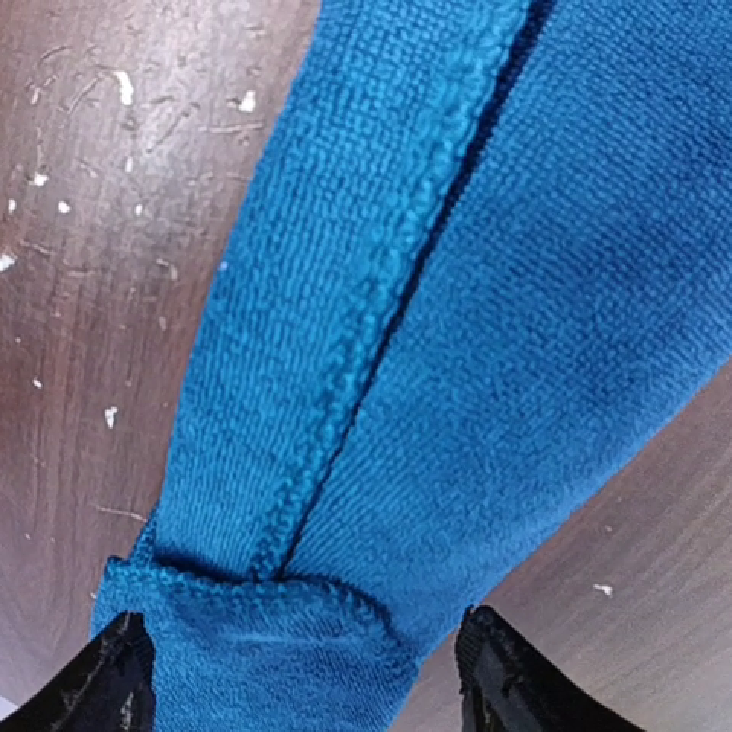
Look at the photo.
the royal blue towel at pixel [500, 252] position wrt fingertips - Right: 2 cm, up: 8 cm, back: 1 cm.
